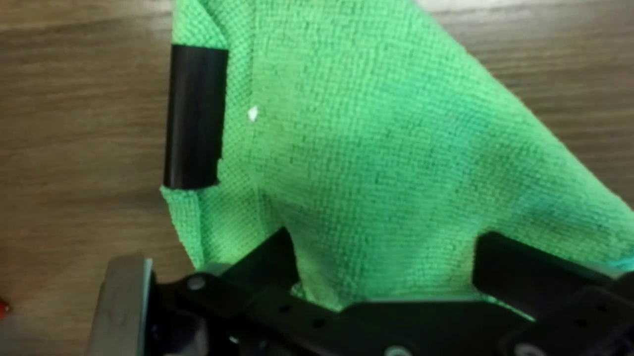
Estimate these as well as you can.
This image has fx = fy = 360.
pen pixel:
No pen in view.
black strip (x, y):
(x=195, y=118)
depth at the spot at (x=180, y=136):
12.6 cm.
